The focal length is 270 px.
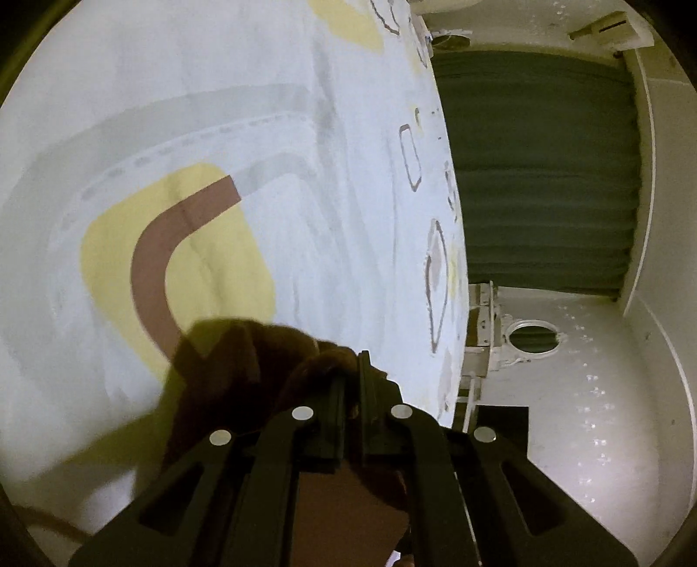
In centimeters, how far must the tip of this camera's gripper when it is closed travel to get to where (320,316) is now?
4.7

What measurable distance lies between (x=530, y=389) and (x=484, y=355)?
637 millimetres

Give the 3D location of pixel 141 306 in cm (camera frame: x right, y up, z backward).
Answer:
(-7.1, -0.5, -7.0)

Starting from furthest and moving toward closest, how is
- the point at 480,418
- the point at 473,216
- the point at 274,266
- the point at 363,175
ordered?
the point at 473,216 > the point at 480,418 > the point at 363,175 > the point at 274,266

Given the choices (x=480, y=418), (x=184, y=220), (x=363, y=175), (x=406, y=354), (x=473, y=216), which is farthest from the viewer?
(x=473, y=216)

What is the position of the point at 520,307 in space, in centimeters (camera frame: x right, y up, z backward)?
(215.9, -20.9, -289.3)

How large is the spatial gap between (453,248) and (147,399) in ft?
2.98

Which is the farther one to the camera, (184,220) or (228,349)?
(228,349)

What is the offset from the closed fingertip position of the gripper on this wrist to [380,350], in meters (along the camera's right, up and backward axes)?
(0.030, -0.025, -0.132)

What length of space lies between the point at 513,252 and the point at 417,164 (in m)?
2.85

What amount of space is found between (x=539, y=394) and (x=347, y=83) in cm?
281.8

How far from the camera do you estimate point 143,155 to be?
64 mm

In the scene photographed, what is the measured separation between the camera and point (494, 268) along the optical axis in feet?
9.46

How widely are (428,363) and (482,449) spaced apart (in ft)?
1.50

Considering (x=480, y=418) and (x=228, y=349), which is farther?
(x=480, y=418)

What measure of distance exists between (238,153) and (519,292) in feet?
11.88

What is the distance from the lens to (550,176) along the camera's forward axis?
191.0 centimetres

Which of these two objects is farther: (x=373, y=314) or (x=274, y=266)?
(x=373, y=314)

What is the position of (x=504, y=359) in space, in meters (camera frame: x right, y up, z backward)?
(1.642, -0.735, -2.442)

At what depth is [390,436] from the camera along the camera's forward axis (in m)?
0.07

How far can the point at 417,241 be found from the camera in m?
0.40

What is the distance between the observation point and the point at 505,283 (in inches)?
116.37

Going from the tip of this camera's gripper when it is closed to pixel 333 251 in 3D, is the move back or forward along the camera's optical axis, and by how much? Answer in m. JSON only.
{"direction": "forward", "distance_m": 0.052}

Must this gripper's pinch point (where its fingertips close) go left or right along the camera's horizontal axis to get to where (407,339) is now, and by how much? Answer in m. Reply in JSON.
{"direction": "right", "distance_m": 0.077}

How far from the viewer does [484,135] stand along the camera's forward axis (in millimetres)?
2013

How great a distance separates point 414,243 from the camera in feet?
1.26

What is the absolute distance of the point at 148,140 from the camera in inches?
2.51
